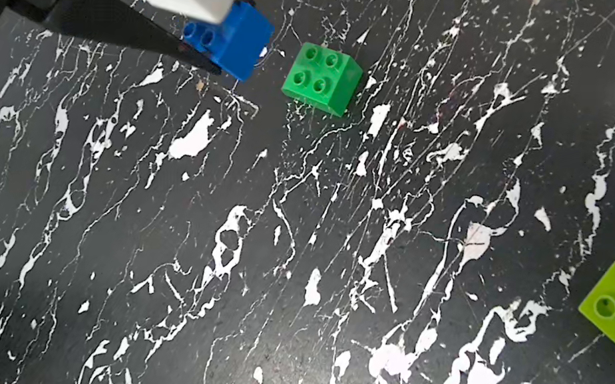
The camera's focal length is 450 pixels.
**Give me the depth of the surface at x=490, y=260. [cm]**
21.4

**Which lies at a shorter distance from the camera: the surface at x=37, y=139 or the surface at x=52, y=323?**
surface at x=52, y=323

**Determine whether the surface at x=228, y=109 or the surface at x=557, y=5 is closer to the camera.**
surface at x=557, y=5

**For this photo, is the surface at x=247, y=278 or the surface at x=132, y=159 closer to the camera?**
surface at x=247, y=278

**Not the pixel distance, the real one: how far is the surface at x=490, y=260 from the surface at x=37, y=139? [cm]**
40.2

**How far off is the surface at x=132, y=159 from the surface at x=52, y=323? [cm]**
12.1

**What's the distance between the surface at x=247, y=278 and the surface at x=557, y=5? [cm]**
23.8

